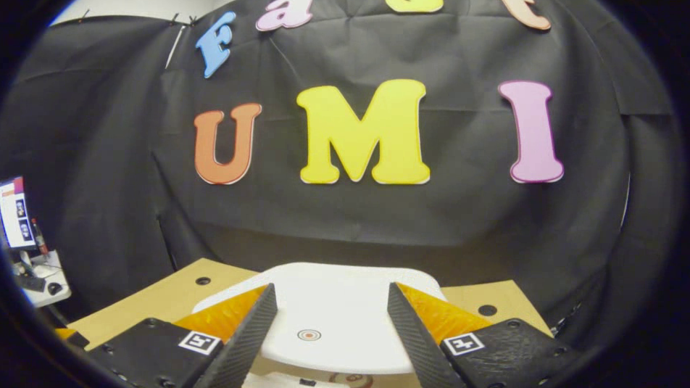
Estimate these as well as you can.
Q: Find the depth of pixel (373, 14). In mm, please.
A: 497 mm
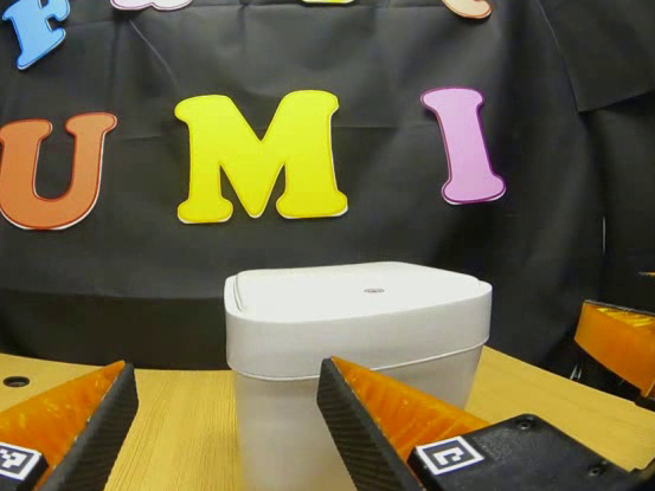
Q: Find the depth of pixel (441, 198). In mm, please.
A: 757 mm
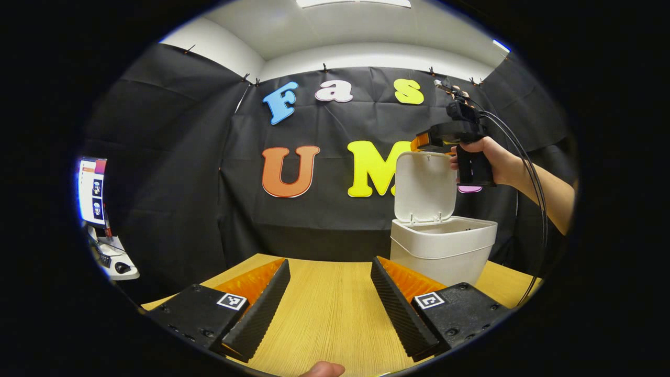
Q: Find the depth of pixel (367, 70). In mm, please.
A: 782 mm
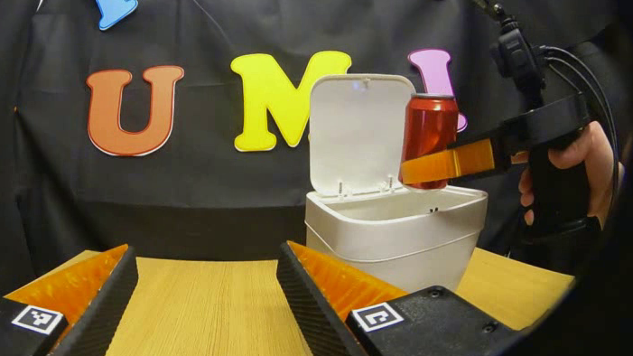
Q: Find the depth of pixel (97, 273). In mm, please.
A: 94 mm
